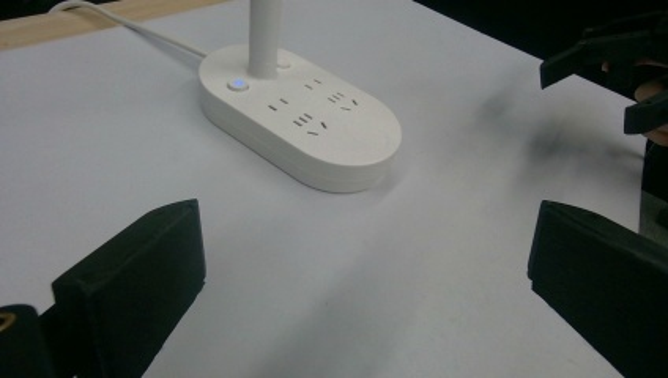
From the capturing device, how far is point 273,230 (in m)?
0.22

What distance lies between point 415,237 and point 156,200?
0.17m

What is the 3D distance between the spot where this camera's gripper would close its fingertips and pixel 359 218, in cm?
13.0

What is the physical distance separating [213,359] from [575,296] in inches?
6.12

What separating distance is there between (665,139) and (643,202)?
0.06m

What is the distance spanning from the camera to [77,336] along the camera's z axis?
0.178 ft

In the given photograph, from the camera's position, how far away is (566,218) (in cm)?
7.6

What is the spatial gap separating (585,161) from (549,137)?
0.04 metres

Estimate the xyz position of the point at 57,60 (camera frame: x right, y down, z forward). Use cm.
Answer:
(-23.7, -11.0, 29.2)

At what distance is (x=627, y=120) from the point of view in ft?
0.76

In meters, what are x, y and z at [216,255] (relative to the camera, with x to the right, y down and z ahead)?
(-0.068, 0.040, 0.201)

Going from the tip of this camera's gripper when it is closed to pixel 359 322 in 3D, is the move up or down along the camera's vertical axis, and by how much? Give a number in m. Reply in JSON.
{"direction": "down", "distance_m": 0.069}

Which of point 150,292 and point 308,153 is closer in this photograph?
point 150,292

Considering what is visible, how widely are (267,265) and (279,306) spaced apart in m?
0.03

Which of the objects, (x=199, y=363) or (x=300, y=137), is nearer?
(x=199, y=363)

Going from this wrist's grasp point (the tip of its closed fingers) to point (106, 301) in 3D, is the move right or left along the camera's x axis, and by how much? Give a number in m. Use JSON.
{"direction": "left", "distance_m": 0.048}

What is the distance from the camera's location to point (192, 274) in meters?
0.08

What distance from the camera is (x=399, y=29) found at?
475 mm

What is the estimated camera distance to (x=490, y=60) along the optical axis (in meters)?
0.47

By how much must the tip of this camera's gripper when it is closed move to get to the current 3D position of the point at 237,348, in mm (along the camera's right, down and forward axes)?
(-58, 74, 58)

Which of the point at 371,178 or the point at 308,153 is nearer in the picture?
the point at 308,153

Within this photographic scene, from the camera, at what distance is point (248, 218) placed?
223mm

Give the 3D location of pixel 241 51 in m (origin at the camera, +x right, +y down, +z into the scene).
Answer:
(-0.080, -0.121, 0.300)

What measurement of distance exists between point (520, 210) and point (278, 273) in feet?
0.67

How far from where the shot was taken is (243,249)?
0.679 feet

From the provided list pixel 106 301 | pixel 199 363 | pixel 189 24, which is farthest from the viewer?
pixel 189 24

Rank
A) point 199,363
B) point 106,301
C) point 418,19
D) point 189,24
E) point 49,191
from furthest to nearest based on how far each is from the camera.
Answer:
point 418,19, point 189,24, point 49,191, point 199,363, point 106,301
